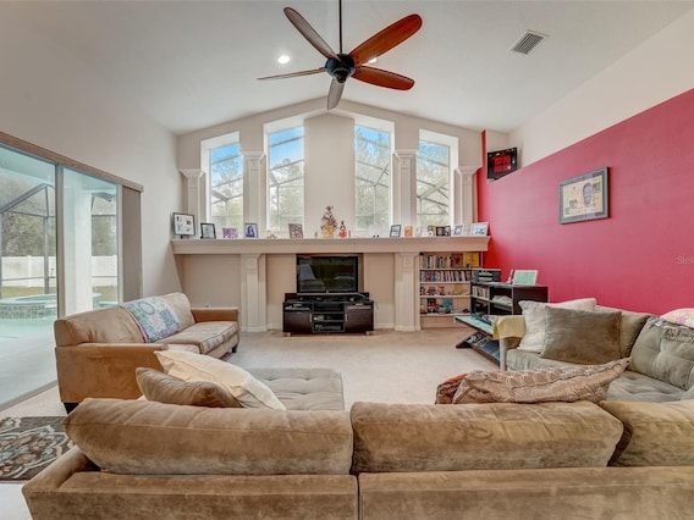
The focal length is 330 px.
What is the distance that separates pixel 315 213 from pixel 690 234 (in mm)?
4365

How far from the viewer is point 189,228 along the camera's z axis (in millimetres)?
5409

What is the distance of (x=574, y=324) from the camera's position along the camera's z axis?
8.76 ft

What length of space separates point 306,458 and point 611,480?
0.81 m

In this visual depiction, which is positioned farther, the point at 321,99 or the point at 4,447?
the point at 321,99

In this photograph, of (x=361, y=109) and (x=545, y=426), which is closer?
(x=545, y=426)

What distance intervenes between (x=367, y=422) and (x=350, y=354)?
3.28 meters

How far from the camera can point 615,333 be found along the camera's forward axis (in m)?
2.56

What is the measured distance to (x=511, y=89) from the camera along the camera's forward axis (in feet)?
14.1

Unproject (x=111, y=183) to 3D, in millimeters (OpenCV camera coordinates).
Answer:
(-2830, -917, 3856)

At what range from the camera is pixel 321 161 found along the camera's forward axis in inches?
222

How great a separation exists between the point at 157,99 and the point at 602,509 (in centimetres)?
532

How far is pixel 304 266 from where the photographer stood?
5470 millimetres

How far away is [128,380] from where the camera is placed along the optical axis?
2421mm

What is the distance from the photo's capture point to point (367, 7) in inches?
129

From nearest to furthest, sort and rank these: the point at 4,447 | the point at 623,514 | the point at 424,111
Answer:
the point at 623,514 < the point at 4,447 < the point at 424,111

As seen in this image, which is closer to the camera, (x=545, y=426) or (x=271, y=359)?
(x=545, y=426)

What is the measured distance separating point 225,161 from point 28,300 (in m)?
3.60

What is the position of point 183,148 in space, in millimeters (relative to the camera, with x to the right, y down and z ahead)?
(-2716, -1855, 5392)

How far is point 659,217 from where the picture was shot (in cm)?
285

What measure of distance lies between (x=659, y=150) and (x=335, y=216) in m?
3.92

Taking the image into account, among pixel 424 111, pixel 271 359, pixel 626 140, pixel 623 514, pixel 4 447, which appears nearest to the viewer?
pixel 623 514

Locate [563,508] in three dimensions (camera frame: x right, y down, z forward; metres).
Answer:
(0.56, 0.65, 0.90)
